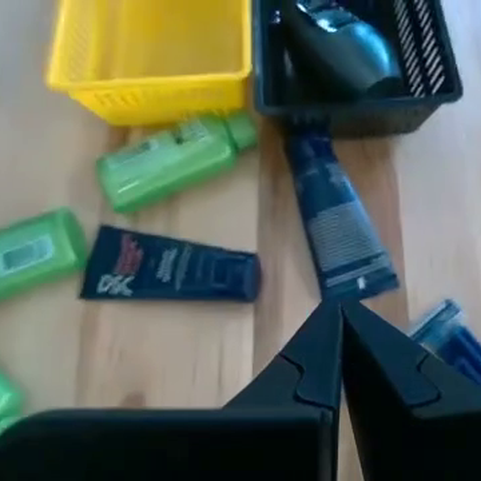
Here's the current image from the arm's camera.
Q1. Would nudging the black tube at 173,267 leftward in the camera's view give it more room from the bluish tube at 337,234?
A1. yes

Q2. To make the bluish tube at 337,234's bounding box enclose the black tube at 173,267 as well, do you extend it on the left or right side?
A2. left

